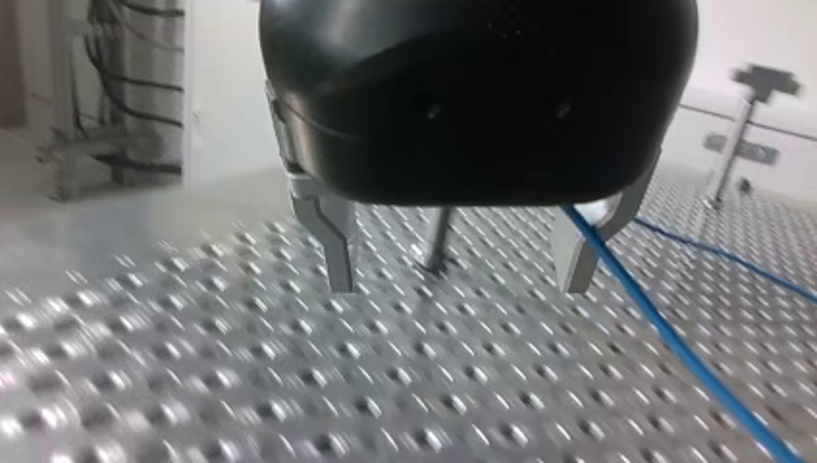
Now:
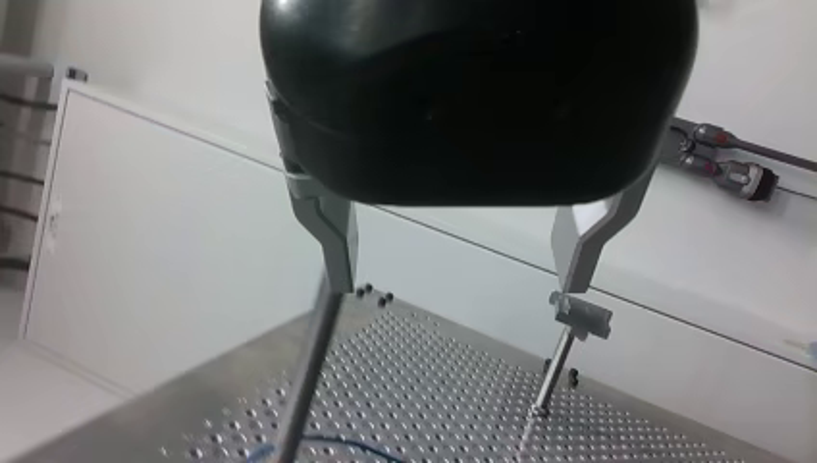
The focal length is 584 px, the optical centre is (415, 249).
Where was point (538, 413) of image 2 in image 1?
[708, 202]
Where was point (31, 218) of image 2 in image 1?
[176, 124]
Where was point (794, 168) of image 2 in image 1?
out of view
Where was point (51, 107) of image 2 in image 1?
[179, 13]
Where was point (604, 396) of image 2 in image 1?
[782, 200]
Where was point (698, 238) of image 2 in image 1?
out of view
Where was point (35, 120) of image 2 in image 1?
[168, 28]
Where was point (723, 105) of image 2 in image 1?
out of view
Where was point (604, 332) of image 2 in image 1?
[794, 90]
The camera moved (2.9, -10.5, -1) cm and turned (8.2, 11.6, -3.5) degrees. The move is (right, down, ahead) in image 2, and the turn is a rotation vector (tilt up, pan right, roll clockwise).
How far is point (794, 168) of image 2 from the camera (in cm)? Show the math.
Same point in image 1: out of view, so can't triangulate
Depth ≈ 120.6 cm
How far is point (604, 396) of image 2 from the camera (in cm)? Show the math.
Same point in image 1: (782, 200)
Lens distortion: small
With the camera's turn undone = (782, 200) rotated by (-8.2, -11.6, 3.5) degrees = (634, 302)
Disparity in y = 302 − 396 = -94 px
Pixels from centre = 302 − 249 = 53 px
Depth = (focal length × move down − pixels from centre × move ahead) ÷ disparity = (584 × (-10.5) − 53 × (-1)) ÷ (-94) = (-6132 − (-53)) ÷ (-94) = -6079 ÷ (-94) = 64.7 cm
